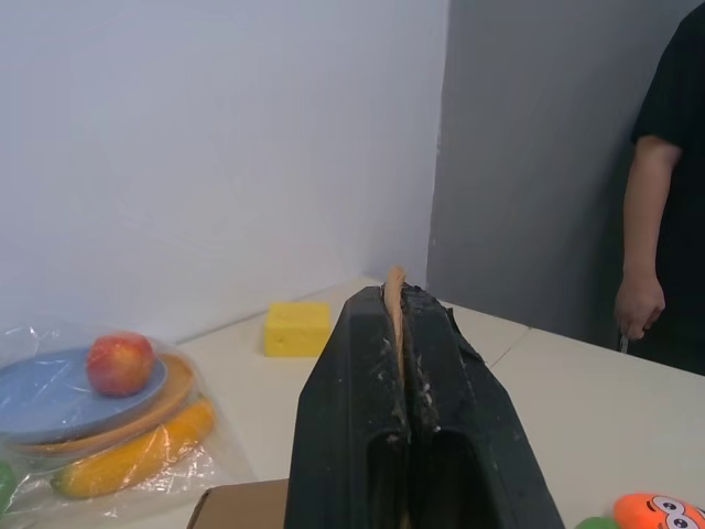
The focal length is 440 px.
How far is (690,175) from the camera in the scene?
2.659 feet

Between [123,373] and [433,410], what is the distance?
45.0cm

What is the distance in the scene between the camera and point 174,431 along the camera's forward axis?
40.9 cm

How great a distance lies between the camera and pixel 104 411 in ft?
1.270

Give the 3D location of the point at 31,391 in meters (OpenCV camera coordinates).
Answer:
(-0.307, 0.124, 0.422)

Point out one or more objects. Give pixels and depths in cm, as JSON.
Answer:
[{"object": "person", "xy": [668, 209], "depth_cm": 83.8}]

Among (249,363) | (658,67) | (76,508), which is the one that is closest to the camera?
(76,508)

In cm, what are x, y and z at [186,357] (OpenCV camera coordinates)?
(-19.9, 11.4, 53.7)

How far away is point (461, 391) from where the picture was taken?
62mm

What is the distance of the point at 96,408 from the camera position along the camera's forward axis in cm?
39.4

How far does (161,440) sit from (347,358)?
1.299ft

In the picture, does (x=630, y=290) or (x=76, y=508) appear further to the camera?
(x=630, y=290)

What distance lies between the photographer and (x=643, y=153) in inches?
32.54

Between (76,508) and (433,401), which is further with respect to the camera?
(76,508)

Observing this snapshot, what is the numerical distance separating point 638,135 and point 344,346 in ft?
3.217

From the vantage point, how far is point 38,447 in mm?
364

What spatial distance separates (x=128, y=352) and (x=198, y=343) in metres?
0.194

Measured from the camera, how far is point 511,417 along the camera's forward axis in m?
0.062
